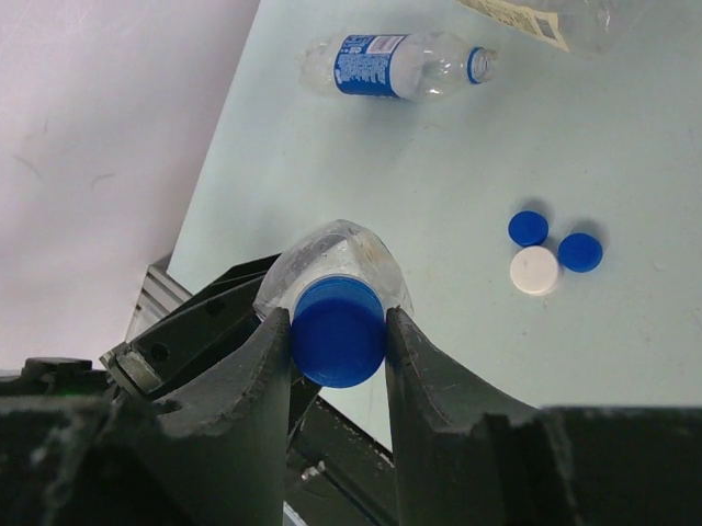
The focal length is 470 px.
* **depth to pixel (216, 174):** 70 centimetres
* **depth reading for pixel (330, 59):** 51 centimetres
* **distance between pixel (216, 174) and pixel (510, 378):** 50 centimetres
